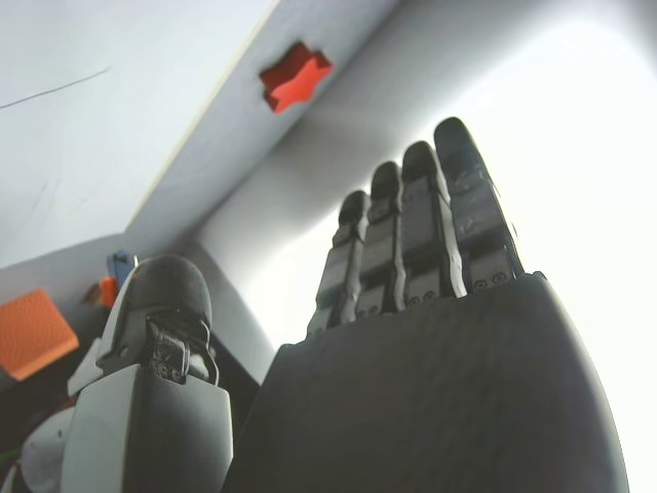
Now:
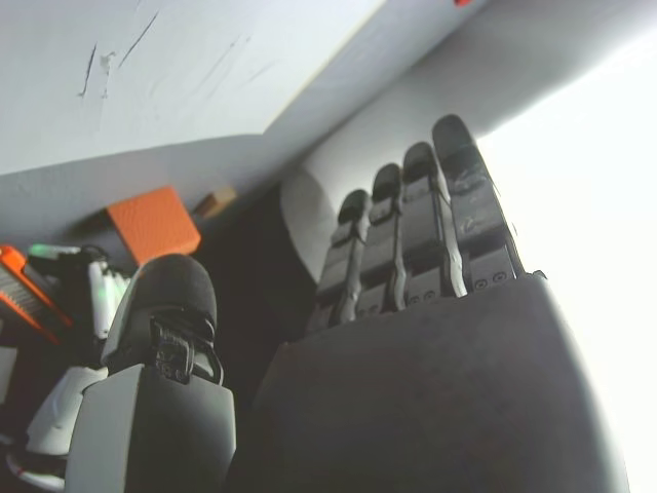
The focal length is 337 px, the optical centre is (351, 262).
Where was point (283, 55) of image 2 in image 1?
[110, 179]
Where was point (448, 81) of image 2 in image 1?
[304, 160]
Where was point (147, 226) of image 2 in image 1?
[15, 335]
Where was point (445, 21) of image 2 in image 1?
[282, 117]
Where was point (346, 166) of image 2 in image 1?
[234, 238]
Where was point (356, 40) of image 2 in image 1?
[189, 150]
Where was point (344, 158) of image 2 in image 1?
[231, 231]
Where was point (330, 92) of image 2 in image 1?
[188, 186]
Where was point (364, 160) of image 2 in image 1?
[250, 231]
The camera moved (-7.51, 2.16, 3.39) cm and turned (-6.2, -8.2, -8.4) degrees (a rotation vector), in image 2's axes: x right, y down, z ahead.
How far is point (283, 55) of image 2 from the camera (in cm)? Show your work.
Same point in image 1: (110, 179)
Lens distortion: small
Without the rotation = (110, 179) rotated by (6.2, 8.2, 8.4) degrees = (185, 118)
Disparity in x = 185 − 283 = -98 px
Pixels from centre = 185 − 351 = -166 px
Depth = (focal length × move right − pixels from centre × move ahead) ÷ disparity = (337 × (-7.51) − (-166) × 3.39) ÷ (-98) = (-2530.87 − (-562.74)) ÷ (-98) = -1968.13 ÷ (-98) = 20.1 cm
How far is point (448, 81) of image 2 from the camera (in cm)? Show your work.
Same point in image 1: (304, 160)
Lens distortion: small
Without the rotation = (304, 160) rotated by (6.2, 8.2, 8.4) degrees = (370, 117)
Disparity in x = 370 − 448 = -78 px
Pixels from centre = 370 − 351 = 19 px
Depth = (focal length × move right − pixels from centre × move ahead) ÷ disparity = (337 × (-7.51) − 19 × 3.39) ÷ (-78) = (-2530.87 − 64.41) ÷ (-78) = -2595.28 ÷ (-78) = 33.3 cm
